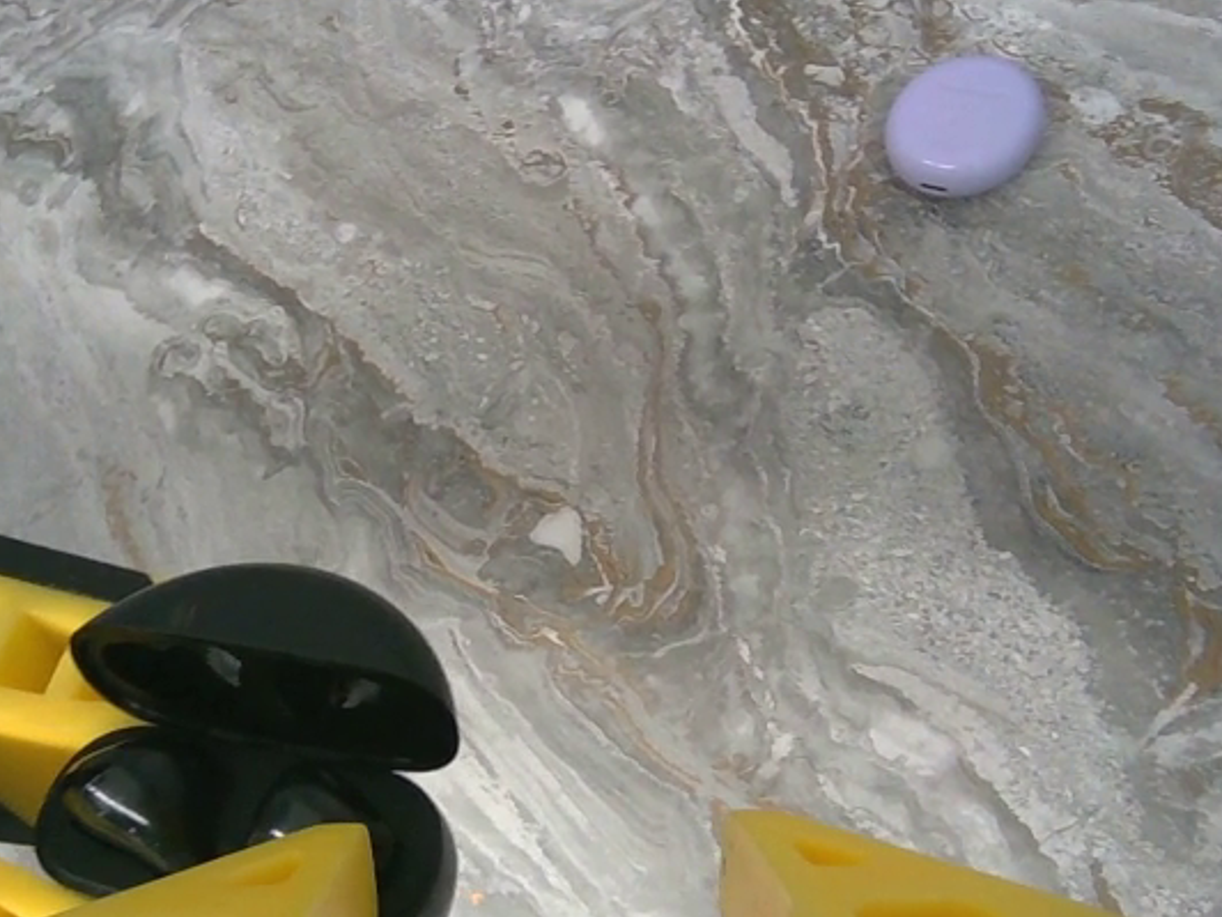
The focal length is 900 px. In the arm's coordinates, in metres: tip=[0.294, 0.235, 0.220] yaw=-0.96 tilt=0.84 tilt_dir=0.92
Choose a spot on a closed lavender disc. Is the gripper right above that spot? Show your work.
Closed lavender disc: at (965, 125)
Spot straight below the gripper: (760, 847)
Error right in the picture ≈ 0.094 m
Error up in the picture ≈ 0.225 m
Picture right, in the arm's axes = (cos(yaw), sin(yaw)) = (cos(-0.96), sin(-0.96)) = (0.574, -0.819)
Picture up, in the arm's axes = (-sin(yaw), cos(yaw)) = (0.819, 0.574)
Move = error right × picture right + error up × picture up = 0.094 × (0.574, -0.819) + 0.225 × (0.819, 0.574) = (0.238, 0.052) m
Target = tip + move = (0.294, 0.235) + (0.238, 0.052) = (0.532, 0.287) m
Length of the move = √(0.238² + 0.052²) = 0.244 m
Lined up (within 0.02 m)? 0.244 ≥ 0.02, so no
